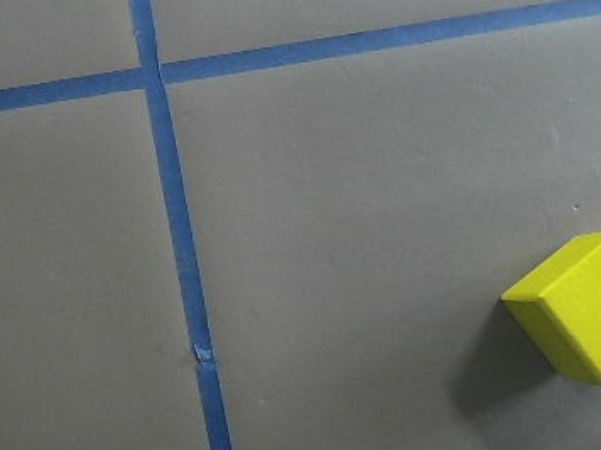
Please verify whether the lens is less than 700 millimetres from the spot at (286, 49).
Yes
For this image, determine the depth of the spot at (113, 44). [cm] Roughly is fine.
Its depth is about 37 centimetres.
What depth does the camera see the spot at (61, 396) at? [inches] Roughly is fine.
It's about 14 inches away.
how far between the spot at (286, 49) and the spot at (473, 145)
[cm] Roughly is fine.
I get 10 centimetres.
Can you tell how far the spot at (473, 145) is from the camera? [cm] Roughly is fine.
38 centimetres.
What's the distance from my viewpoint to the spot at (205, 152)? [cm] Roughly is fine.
It's 37 centimetres away.
